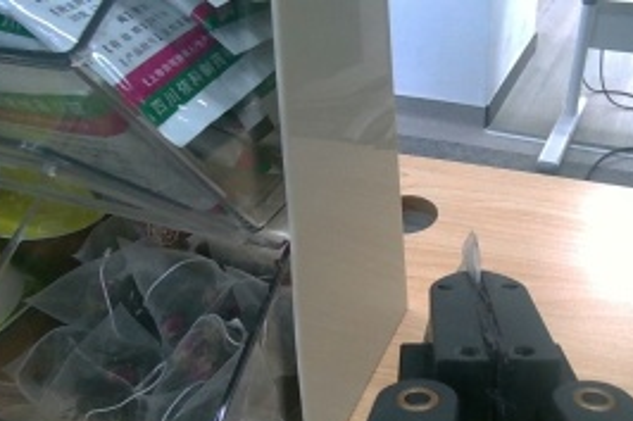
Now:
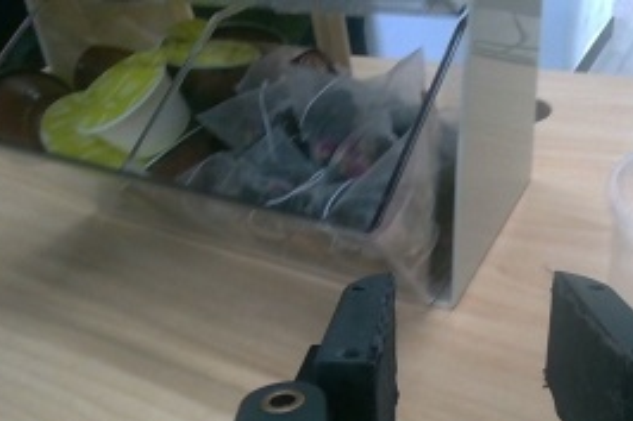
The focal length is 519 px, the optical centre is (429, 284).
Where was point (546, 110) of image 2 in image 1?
[430, 215]
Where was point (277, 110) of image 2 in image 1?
[120, 280]
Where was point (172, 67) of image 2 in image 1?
[0, 239]
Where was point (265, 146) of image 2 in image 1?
[107, 324]
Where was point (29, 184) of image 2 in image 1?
out of view
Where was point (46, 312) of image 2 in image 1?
out of view
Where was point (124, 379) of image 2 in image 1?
out of view
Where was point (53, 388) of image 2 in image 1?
out of view
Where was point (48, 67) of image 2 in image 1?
out of view
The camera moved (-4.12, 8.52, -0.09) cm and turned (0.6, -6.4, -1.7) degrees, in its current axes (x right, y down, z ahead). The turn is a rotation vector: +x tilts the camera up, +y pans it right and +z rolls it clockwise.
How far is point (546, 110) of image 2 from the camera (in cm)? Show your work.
Match in image 1: (430, 215)
Lens distortion: small
With the camera's turn undone = (430, 215) rotated by (-0.6, 6.4, 1.7) degrees = (490, 221)
Parallax in y = 221 − 110 = 111 px
Pixels from centre = 221 − 284 = -63 px
Depth = (focal length × move down − pixels from centre × move ahead) / parallax = (519 × 8.52 − (-63) × (-0.09)) / 111 = (4421.88 − 5.67) / 111 = 4416.21 / 111 = 39.8 cm
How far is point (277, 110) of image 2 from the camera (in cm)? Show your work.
Match in image 1: (120, 280)
Lens distortion: small
With the camera's turn undone = (120, 280) rotated by (-0.6, 6.4, 1.7) degrees = (194, 278)
Parallax in y = 278 − 110 = 168 px
Pixels from centre = 278 − 284 = -6 px
Depth = (focal length × move down − pixels from centre × move ahead) / parallax = (519 × 8.52 − (-6) × (-0.09)) / 168 = (4421.88 − 0.54) / 168 = 4421.34 / 168 = 26.3 cm
